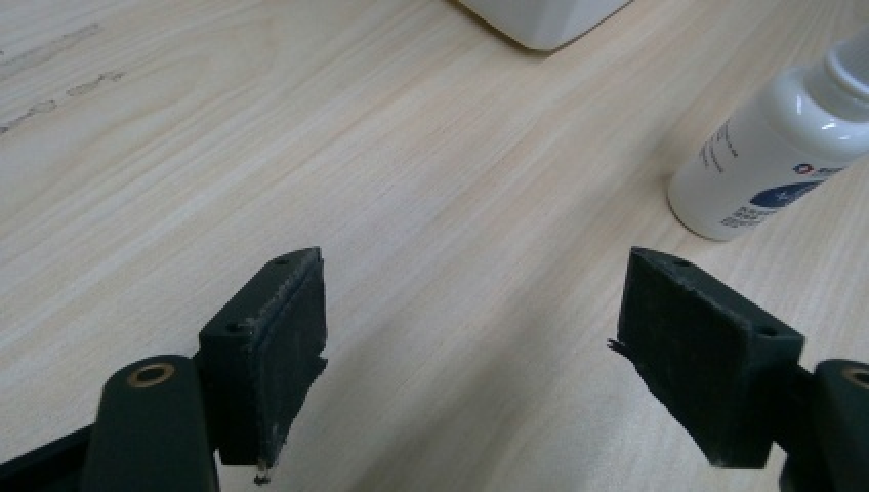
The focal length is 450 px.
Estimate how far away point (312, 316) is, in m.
0.09
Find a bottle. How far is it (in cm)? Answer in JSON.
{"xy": [779, 154], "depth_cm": 11.6}
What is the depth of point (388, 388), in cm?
11.9
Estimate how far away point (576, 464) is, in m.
0.12
